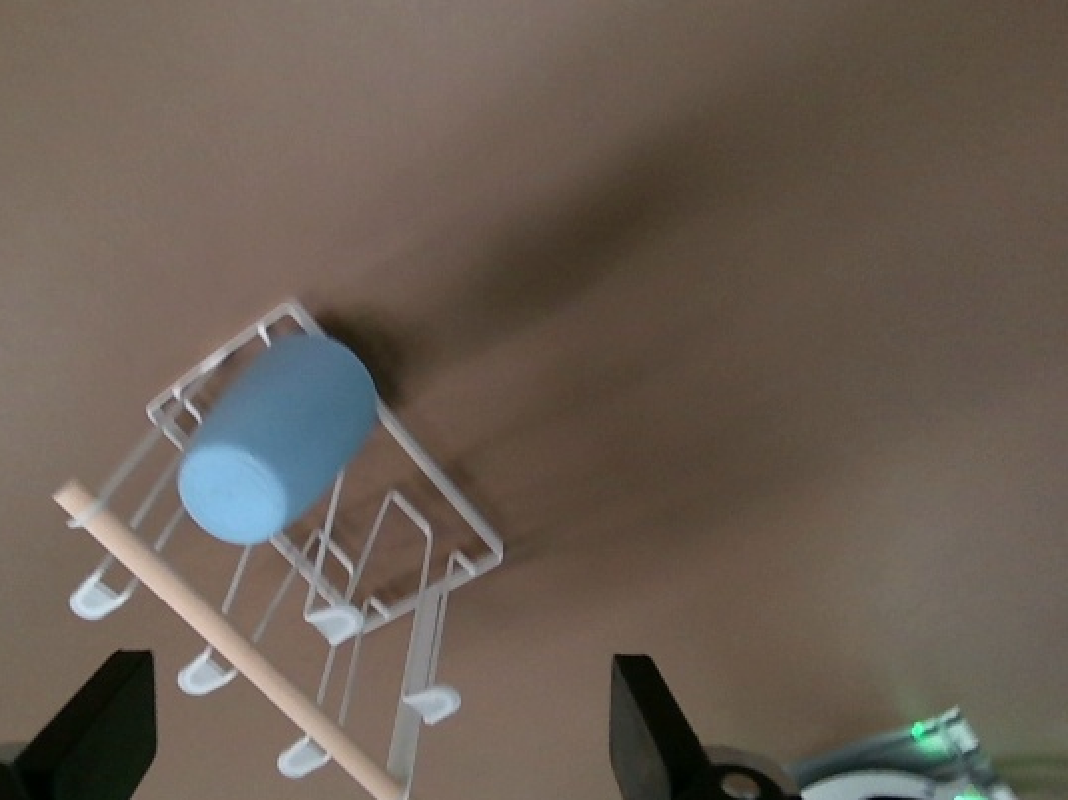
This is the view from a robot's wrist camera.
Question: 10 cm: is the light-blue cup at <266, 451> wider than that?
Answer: No.

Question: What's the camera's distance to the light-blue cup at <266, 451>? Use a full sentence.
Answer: The camera's distance to the light-blue cup at <266, 451> comes out to 34.3 cm.

